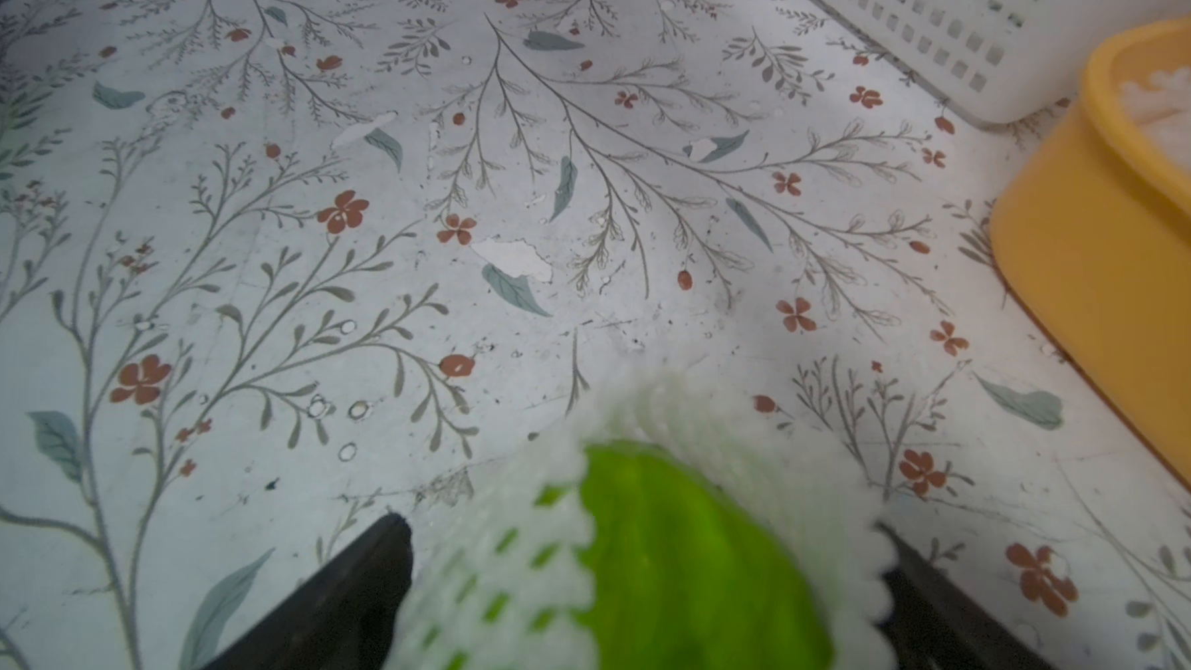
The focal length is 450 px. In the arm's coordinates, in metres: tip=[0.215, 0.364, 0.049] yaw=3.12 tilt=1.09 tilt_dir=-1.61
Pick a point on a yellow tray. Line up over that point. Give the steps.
Yellow tray: pixel (1138, 266)
Where the gripper would land: (629, 562)
Error right in the image ≈ 0.143 m
Error up in the image ≈ 0.064 m
Image right, in the arm's axes = (cos(yaw), sin(yaw)) = (cos(3.12), sin(3.12)) = (-1.000, 0.022)
Image up, in the arm's axes = (-sin(yaw), cos(yaw)) = (-0.022, -1.000)
Move = error right * image right + error up * image up = 0.143 * (-1.000, 0.022) + 0.064 * (-0.022, -1.000) = (-0.144, -0.061) m
New position = tip + move = (0.215, 0.364) + (-0.144, -0.061) = (0.071, 0.303) m
Length of the move = sqrt((-0.144)^2 + (-0.061)^2) = 0.156 m
Lined up before moving (within 0.02 m)? 0.156 >= 0.02, so no
